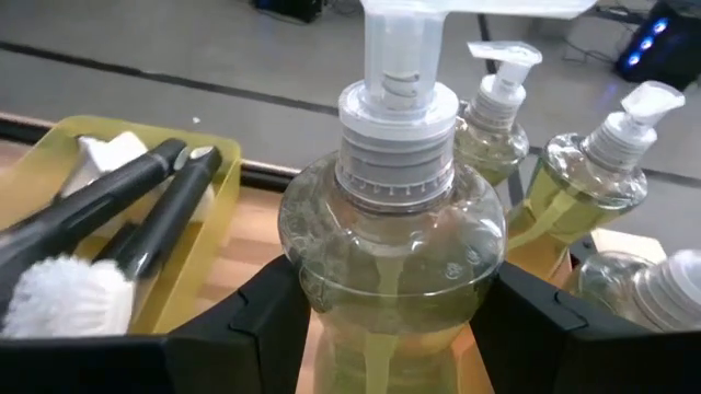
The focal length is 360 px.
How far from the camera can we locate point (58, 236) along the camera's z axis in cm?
24.1

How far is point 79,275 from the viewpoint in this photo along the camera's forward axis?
19.5cm

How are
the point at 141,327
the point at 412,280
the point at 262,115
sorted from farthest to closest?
the point at 262,115 → the point at 141,327 → the point at 412,280

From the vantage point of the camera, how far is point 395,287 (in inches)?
3.03

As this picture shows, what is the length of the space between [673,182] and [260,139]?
2266 mm

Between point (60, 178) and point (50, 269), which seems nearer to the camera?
point (50, 269)

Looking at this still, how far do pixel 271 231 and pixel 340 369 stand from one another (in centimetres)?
29.8

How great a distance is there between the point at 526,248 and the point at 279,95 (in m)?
1.95

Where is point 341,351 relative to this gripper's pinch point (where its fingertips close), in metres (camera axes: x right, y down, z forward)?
(-0.015, 0.024, -0.011)

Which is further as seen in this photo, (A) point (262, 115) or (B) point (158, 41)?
(B) point (158, 41)

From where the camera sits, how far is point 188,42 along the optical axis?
89.07 inches

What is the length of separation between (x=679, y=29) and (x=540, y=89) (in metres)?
0.99

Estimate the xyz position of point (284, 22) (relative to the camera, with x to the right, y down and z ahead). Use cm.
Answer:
(-54.1, -129.5, 261.4)

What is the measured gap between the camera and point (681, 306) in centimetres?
13.0

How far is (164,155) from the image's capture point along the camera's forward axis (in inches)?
13.14

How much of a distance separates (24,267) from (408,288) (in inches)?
10.45

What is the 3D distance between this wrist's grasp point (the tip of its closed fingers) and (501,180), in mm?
151

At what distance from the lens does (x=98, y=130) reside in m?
0.36

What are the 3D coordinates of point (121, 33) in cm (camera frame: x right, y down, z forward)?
(-150.1, -104.1, 222.8)

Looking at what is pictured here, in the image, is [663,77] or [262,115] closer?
[262,115]

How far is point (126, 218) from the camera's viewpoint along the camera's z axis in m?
0.31

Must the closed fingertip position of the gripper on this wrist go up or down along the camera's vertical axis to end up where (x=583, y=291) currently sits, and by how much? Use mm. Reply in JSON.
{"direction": "down", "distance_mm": 24}

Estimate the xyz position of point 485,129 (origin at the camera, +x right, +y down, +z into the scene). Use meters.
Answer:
(0.079, -0.042, 0.218)

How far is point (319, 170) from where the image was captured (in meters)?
0.09

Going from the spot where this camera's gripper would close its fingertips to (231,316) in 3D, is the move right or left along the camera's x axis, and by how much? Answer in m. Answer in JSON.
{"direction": "left", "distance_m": 0.033}

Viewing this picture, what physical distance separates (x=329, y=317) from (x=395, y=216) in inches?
1.20

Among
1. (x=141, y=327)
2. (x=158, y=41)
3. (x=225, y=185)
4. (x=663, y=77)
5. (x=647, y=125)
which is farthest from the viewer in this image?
(x=663, y=77)
